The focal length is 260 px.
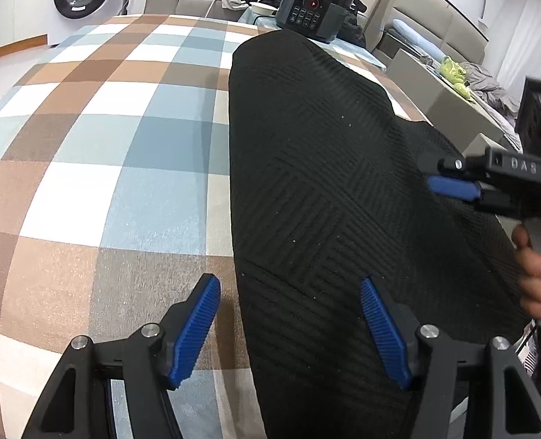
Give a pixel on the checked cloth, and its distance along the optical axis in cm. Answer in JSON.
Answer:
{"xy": [97, 156], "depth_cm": 18.1}

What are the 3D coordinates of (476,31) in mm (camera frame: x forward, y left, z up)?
(2301, -3160, 2956)

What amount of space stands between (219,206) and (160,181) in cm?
5.1

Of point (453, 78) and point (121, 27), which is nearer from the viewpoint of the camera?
point (121, 27)

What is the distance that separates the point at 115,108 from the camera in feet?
0.72

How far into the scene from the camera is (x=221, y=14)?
136.1 cm

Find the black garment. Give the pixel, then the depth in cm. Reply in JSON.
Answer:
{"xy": [340, 215], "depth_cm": 15.5}

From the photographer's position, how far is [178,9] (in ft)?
4.21

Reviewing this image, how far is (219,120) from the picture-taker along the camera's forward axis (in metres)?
0.25

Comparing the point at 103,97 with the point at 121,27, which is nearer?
the point at 103,97

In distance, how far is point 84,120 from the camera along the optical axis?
0.647 feet

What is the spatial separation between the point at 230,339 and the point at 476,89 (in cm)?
318.9

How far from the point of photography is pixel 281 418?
0.329ft

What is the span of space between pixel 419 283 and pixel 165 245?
177 mm

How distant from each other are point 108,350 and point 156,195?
12.7 centimetres

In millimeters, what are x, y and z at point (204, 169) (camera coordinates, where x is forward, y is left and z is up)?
(208, 54, 41)

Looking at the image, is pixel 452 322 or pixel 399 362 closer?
pixel 399 362

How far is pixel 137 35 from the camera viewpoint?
0.34 m

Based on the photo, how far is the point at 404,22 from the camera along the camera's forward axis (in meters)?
2.31
